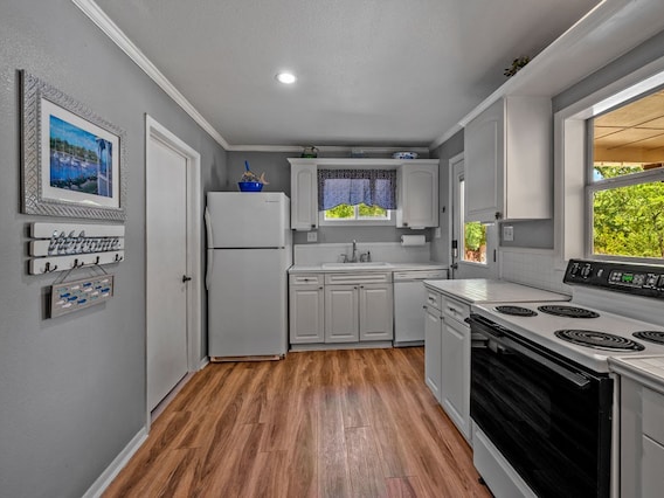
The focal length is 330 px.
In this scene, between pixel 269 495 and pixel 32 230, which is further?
pixel 269 495

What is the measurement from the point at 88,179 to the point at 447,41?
2.07 metres

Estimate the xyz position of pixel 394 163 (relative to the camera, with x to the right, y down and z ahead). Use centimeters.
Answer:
(79, -106, 412)

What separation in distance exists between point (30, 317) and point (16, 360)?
161 mm

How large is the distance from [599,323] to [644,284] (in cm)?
25

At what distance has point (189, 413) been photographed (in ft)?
8.21

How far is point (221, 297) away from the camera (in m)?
3.43

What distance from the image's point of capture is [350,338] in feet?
12.3

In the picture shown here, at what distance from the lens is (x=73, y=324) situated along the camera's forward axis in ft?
5.18

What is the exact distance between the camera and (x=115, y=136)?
1.89m

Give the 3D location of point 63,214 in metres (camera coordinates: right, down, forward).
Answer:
(-1.15, -0.15, 1.49)

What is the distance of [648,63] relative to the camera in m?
1.49

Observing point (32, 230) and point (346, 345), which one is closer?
point (32, 230)

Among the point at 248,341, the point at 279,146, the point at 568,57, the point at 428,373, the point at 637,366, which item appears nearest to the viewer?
the point at 637,366

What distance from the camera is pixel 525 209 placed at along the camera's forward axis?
2.10m

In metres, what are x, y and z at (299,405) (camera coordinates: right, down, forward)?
(-0.24, 1.19, 2.57)

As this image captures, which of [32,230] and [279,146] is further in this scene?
[279,146]

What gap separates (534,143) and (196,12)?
2.09 metres

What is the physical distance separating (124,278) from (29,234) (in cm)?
69

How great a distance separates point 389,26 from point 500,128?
93cm

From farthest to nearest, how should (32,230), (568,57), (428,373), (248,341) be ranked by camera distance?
(248,341) > (428,373) > (568,57) > (32,230)

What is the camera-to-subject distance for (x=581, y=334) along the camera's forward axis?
1228mm

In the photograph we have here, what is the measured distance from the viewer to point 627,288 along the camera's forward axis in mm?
1480
